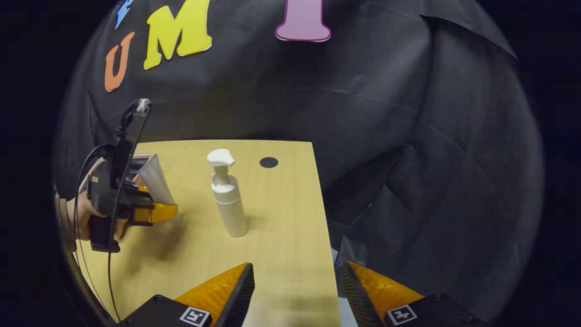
The spot at pixel x=294, y=292 lies at roughly 28 centimetres from the camera.
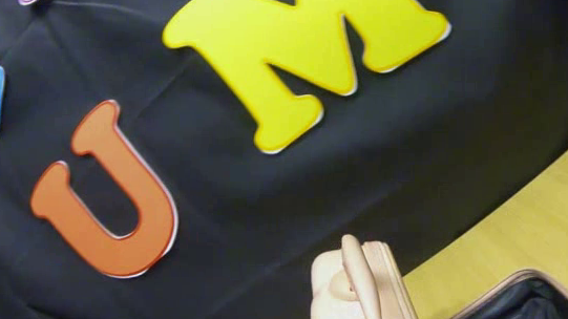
The spot at pixel x=143, y=117 lies at roughly 50 centimetres from the camera.
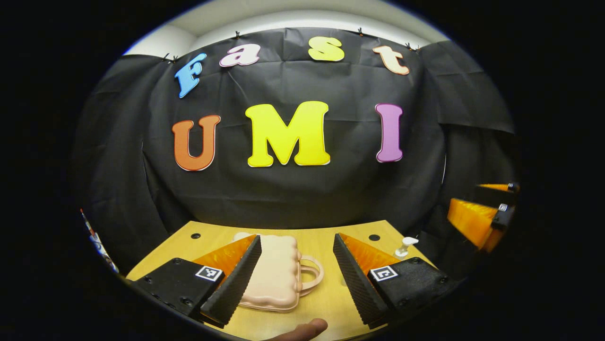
The spot at pixel x=372, y=148 lies at roughly 59 centimetres from the camera.
